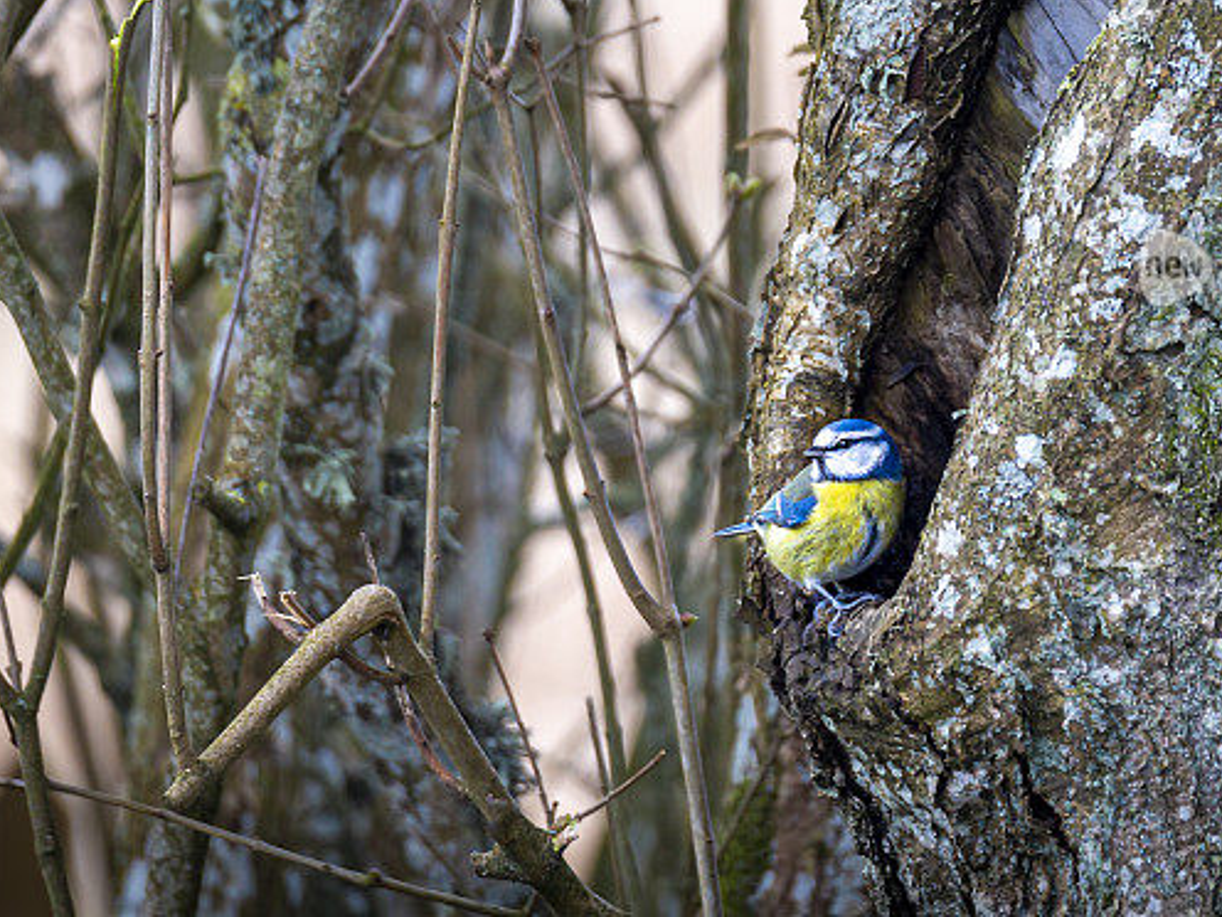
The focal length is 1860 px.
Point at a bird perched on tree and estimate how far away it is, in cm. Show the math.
Pixel: (833, 513)
Edge pixels: (799, 585), (875, 425)
Apparent size = sqrt((875 - 799)^2 + (585 - 425)^2) = 177 px
Physical size: about 8.1 cm
Distance = focal length * physical size / apparent size = 1860 * 8.1 / 177 = 85.1 cm
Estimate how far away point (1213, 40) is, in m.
0.789
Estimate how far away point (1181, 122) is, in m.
0.790
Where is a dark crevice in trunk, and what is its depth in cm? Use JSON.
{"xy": [989, 178], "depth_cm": 90.2}
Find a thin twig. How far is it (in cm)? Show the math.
Pixel: (84, 351)
Edge pixels: (40, 706), (134, 6)
Apparent size = sqrt((134 - 40)^2 + (706 - 6)^2) = 706 px
Physical size: about 30.9 cm
Distance = focal length * physical size / apparent size = 1860 * 30.9 / 706 = 81.4 cm
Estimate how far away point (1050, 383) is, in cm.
79.8
